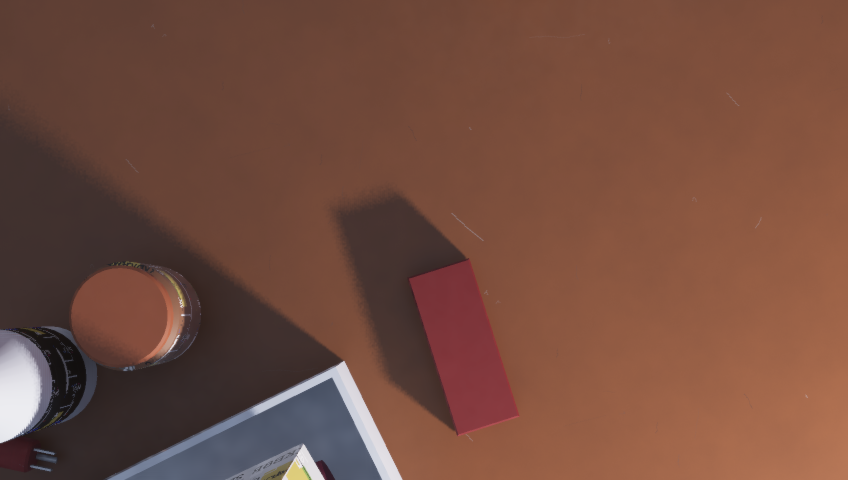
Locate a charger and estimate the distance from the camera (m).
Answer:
(24, 454), 1.190 m

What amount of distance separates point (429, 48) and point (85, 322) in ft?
1.14

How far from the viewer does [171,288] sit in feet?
3.66

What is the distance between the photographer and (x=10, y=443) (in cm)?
119.3

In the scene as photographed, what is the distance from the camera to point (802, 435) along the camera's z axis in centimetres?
123.0

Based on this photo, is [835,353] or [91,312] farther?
[835,353]

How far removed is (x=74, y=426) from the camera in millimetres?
1229

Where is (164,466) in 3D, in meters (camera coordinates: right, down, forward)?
(-0.200, 0.175, 1.225)

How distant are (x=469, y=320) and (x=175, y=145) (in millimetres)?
267

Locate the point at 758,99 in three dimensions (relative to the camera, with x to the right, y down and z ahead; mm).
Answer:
(261, -110, 1240)

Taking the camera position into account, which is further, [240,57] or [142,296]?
[240,57]

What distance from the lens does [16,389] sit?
102.3 cm

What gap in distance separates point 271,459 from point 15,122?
352 mm

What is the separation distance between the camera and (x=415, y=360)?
123.2 centimetres

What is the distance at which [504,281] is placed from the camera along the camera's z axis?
1.23 meters

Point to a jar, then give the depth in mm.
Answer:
[134, 315], 1096 mm

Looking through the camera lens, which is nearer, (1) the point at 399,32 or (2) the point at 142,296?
(2) the point at 142,296

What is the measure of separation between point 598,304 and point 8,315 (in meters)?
0.46

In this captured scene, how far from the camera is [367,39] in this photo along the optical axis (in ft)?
4.07
